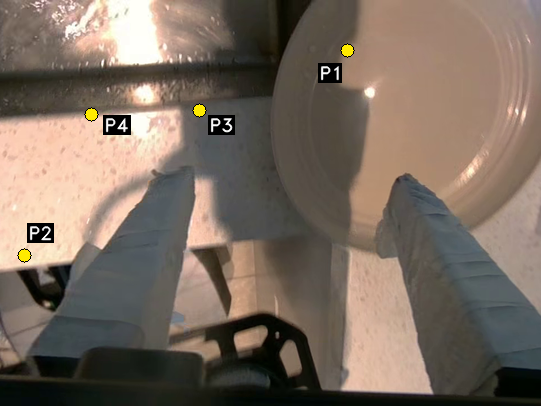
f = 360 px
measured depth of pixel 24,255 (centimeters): 23.8
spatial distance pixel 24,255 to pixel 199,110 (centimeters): 15.4
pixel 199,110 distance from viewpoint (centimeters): 23.1
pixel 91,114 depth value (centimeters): 21.8
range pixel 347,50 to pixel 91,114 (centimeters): 16.4
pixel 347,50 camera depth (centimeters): 22.8
